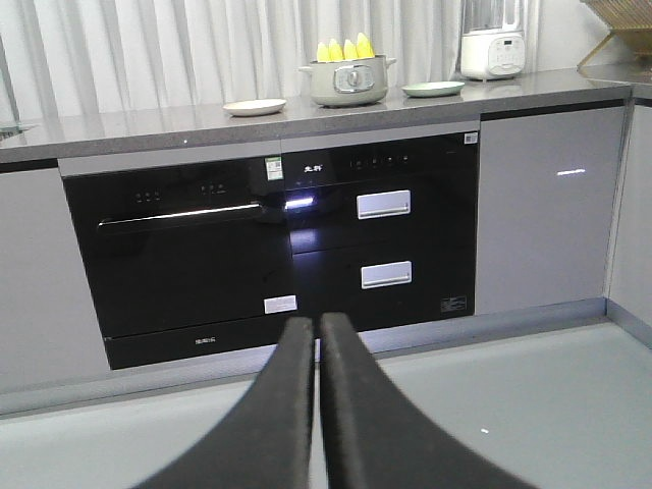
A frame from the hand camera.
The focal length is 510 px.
**Question:** how long is the thing, the white cabinet at (x=545, y=208)
**Answer:** 0.64 metres

